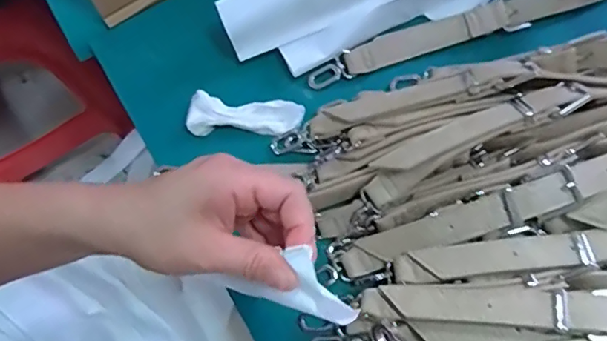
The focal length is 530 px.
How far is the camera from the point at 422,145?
1.258 feet

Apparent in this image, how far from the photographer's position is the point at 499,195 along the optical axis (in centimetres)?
38.5

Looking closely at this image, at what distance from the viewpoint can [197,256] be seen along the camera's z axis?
277 mm

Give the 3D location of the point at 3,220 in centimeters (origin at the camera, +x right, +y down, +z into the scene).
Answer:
(-17.3, 2.9, 30.6)

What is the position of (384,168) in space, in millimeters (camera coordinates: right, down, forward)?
(62, -1, 402)

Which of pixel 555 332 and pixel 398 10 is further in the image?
pixel 398 10

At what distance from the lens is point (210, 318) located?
20.70 inches

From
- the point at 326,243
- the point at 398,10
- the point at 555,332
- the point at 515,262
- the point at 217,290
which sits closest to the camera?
the point at 555,332

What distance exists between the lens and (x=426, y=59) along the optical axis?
48.0 centimetres

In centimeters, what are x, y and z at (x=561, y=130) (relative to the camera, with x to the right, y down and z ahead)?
(19.1, -2.9, 39.3)

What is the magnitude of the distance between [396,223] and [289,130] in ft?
0.408

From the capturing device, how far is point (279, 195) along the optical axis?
274mm

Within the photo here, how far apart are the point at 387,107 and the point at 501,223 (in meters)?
0.121

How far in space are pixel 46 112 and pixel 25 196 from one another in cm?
133.0

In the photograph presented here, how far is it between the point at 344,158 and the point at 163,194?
17.9 centimetres

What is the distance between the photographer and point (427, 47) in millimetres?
476

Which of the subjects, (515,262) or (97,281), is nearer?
(515,262)

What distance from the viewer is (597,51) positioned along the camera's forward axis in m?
0.410

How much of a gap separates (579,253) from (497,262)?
5.6cm

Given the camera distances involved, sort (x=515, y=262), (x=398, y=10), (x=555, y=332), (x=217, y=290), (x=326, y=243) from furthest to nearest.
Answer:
1. (x=217, y=290)
2. (x=398, y=10)
3. (x=326, y=243)
4. (x=515, y=262)
5. (x=555, y=332)

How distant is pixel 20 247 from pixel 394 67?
0.328 meters

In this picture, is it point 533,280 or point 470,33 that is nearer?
point 533,280

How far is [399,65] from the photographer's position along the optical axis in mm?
476
